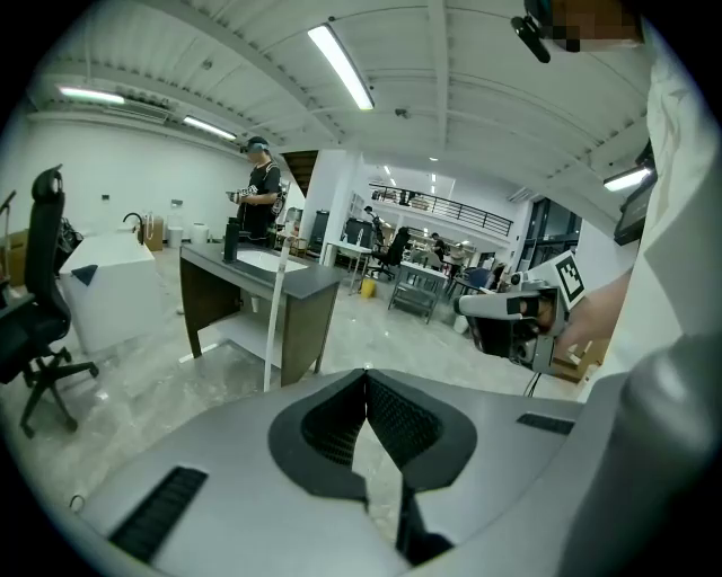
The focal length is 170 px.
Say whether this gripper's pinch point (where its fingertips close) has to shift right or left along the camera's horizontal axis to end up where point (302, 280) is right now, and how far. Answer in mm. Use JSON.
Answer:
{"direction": "left", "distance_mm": 234}

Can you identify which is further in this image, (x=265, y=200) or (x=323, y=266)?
(x=265, y=200)

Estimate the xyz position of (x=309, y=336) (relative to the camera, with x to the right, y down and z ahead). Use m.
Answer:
(-0.251, 0.240, 0.775)

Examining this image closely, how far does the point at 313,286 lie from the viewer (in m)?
0.594

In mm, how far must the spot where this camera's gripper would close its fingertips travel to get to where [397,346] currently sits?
1732

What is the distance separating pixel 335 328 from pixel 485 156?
3.285 meters

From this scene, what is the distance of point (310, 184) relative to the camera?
3199mm

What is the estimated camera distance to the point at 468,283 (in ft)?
9.240

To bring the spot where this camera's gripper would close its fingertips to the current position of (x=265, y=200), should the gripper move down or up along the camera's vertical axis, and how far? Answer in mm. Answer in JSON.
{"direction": "up", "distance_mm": 780}

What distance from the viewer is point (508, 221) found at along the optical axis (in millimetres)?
5432

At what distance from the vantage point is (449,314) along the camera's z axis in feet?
8.564

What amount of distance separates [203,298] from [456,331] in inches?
116.45

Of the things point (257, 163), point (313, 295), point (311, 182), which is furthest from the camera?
point (311, 182)

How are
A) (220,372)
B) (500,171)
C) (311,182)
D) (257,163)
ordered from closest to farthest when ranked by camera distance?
(220,372)
(257,163)
(500,171)
(311,182)

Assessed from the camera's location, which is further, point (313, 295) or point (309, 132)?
point (309, 132)

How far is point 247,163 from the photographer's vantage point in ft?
11.866

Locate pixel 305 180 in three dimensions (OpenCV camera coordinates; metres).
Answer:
(-1.599, -2.957, 4.199)

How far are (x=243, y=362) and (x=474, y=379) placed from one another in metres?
2.020

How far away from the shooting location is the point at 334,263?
10.624ft

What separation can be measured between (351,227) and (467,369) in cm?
286.6

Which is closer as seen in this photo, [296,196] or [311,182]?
[311,182]

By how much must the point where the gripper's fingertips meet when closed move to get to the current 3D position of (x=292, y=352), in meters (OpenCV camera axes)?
(-0.293, 0.218, 0.535)

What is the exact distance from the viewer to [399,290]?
300.6 cm

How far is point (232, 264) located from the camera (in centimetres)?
57.2

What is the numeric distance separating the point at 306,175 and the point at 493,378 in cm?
556.9

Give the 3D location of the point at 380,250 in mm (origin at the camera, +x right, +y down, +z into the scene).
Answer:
(394, -762, 3588)

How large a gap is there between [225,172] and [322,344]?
5117mm
